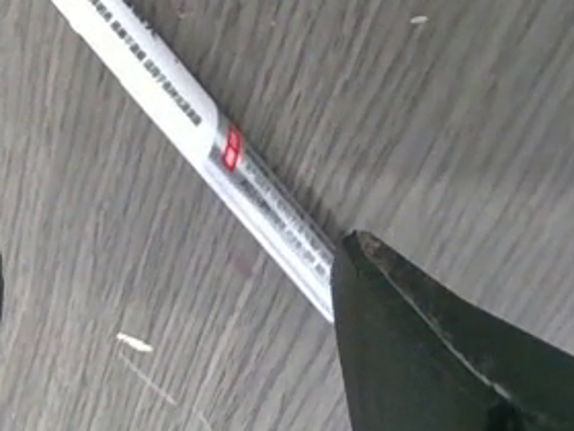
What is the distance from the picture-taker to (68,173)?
17.3 cm

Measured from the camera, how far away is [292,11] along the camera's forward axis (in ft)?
0.490

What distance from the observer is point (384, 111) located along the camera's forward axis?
16.2 centimetres

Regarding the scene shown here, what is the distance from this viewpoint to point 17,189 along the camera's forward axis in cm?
17.6

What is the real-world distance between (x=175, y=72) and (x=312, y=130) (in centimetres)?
2.9

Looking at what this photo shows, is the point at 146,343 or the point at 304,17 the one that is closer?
the point at 304,17

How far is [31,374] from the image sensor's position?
21.1 cm

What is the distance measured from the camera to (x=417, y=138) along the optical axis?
165 millimetres

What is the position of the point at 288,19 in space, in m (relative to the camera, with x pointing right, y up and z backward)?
(0.000, 0.033, -0.150)

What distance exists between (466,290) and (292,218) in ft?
0.140

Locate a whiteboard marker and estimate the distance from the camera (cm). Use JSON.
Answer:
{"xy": [144, 76], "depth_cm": 14.8}

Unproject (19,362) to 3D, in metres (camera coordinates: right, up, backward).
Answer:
(-0.064, -0.035, -0.209)

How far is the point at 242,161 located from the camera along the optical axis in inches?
6.31

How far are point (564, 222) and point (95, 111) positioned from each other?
91 mm

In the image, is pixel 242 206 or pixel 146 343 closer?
pixel 242 206

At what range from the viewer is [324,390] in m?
0.210

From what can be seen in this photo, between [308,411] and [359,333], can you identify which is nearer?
[359,333]

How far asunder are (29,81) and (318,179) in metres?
0.058
